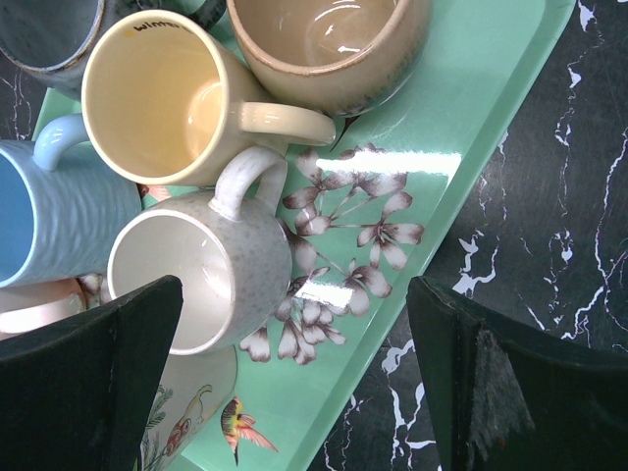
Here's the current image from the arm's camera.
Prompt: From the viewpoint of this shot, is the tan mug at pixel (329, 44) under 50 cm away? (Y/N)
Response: Y

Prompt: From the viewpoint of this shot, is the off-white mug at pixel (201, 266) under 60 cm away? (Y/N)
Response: Y

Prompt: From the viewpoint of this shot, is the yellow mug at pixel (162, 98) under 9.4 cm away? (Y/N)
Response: N

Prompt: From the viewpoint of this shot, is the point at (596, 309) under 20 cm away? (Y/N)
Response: N

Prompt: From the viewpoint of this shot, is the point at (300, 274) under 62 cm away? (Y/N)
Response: Y

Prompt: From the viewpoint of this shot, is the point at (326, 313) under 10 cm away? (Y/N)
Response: N

